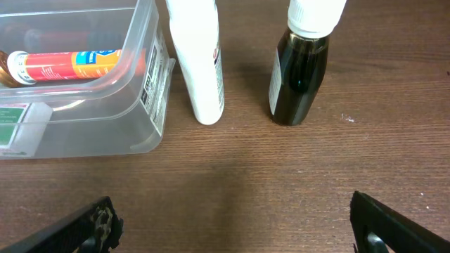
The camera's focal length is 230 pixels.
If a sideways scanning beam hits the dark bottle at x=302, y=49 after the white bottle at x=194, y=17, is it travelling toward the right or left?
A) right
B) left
A
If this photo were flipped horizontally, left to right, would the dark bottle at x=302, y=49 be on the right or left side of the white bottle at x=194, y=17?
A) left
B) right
A
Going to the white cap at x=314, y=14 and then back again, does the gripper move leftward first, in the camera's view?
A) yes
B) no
B
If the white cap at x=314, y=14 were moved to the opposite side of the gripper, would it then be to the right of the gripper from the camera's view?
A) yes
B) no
B
